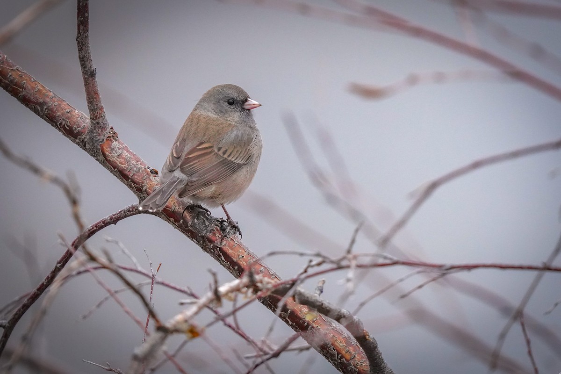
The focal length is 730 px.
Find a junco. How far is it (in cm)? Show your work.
Pixel: (211, 152)
Endpoints: (161, 210), (247, 94)
Apparent span = √((247 - 161)² + (210 - 94)²) = 144 px
Real span ≈ 12.0 cm
Distance = focal length · real span / apparent span = 730 · 12.0 / 144 = 60.8 cm
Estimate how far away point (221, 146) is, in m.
0.618
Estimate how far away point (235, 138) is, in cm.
62.8
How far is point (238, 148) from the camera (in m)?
0.619
